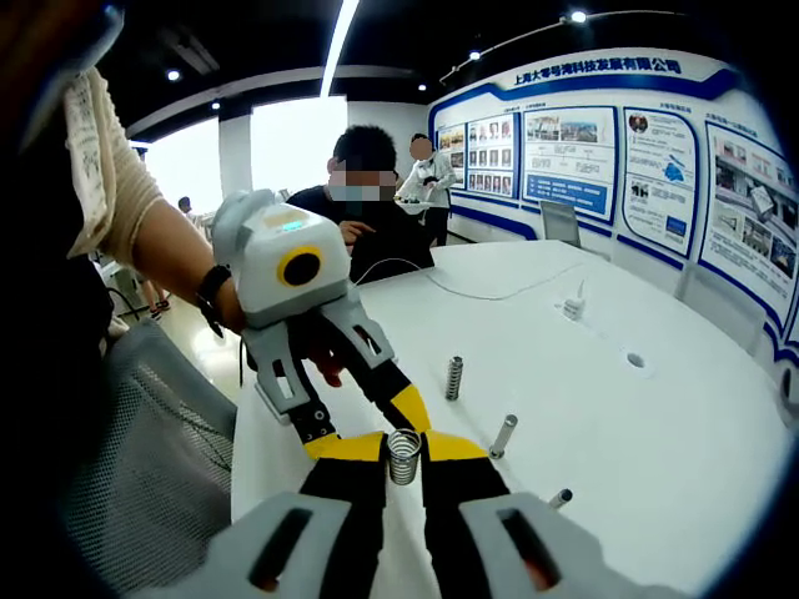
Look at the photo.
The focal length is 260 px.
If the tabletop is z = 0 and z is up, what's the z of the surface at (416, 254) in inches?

Its height is 1.5 inches.

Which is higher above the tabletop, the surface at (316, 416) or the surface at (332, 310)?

It's the surface at (332, 310).

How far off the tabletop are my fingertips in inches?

The drop is 4.8 inches.

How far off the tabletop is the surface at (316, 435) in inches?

It's 4.5 inches up.

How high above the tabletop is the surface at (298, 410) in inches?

Its height is 4.8 inches.

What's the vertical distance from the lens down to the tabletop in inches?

It's 9.3 inches up.

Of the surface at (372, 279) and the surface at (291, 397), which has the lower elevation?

It's the surface at (372, 279).

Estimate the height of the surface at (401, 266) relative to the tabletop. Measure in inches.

It's 0.6 inches up.

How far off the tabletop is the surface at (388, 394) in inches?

It's 4.5 inches up.

